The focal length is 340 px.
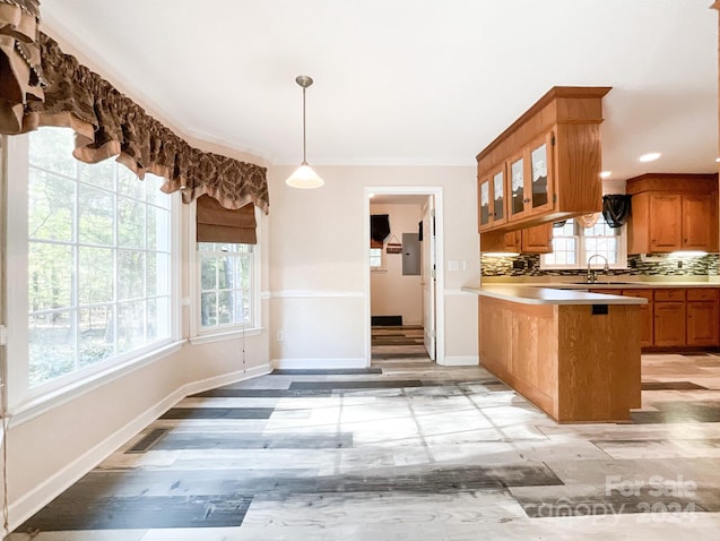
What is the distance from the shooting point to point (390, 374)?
146 inches

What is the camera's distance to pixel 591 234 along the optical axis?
16.6 feet

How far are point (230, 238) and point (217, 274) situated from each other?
38 cm

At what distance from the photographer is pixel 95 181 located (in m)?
2.12

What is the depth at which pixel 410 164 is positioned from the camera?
396 centimetres

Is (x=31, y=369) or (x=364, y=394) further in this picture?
(x=364, y=394)

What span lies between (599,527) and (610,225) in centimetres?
473

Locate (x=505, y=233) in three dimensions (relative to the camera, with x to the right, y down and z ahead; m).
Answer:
(1.83, -0.46, 4.29)

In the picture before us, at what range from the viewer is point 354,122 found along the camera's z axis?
9.67 feet

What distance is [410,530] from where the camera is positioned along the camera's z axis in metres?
1.47

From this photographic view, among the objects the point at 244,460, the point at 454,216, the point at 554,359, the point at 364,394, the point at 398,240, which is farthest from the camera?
the point at 398,240

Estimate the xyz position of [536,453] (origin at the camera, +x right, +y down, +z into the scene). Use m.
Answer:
(1.07, 1.10, 2.06)

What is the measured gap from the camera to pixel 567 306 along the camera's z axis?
8.04 feet

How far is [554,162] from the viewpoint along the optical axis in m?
2.51

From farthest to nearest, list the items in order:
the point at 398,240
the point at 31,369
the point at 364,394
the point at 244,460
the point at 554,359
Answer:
the point at 398,240 > the point at 364,394 > the point at 554,359 > the point at 244,460 > the point at 31,369

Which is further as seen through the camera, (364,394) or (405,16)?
(364,394)

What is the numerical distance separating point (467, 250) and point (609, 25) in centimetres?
247

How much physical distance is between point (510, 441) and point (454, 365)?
69.8 inches

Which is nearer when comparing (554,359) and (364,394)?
(554,359)

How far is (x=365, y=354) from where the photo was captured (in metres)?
3.96

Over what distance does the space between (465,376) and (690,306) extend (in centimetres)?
340

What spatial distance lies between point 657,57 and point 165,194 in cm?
356

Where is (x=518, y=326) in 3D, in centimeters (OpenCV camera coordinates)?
(142, 50, 305)
